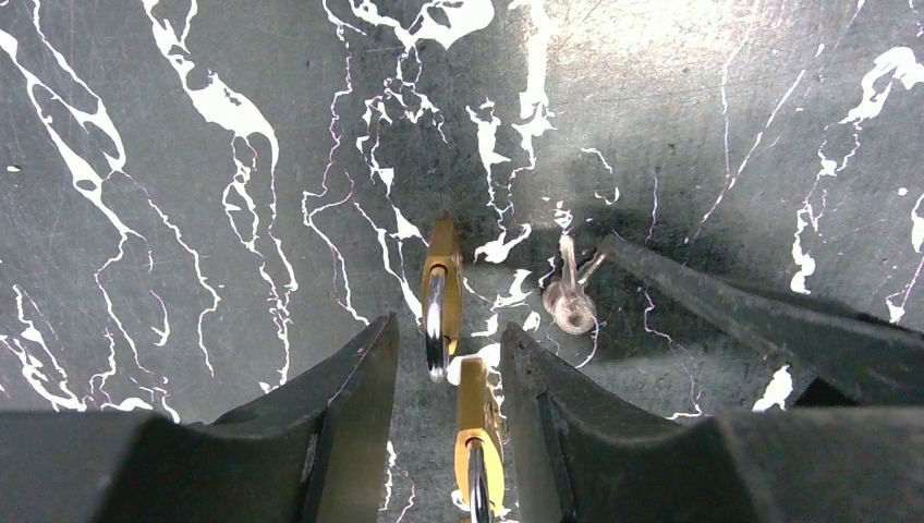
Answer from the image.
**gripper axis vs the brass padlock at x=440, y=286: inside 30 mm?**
yes

